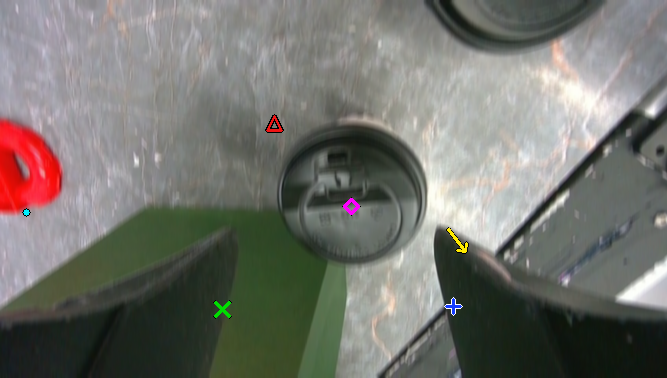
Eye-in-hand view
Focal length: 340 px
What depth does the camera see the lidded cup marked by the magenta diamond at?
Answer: 7.6 in
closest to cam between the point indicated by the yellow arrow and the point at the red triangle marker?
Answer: The point indicated by the yellow arrow
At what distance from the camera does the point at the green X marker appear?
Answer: 5.0 in
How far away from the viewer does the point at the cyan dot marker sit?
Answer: 15.2 in
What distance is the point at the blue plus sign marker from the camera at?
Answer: 4.8 in
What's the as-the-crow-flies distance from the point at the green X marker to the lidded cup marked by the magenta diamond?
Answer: 3.6 in
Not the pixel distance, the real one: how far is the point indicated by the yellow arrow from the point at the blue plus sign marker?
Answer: 0.9 in
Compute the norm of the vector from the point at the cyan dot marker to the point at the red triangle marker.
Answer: 12.7 in
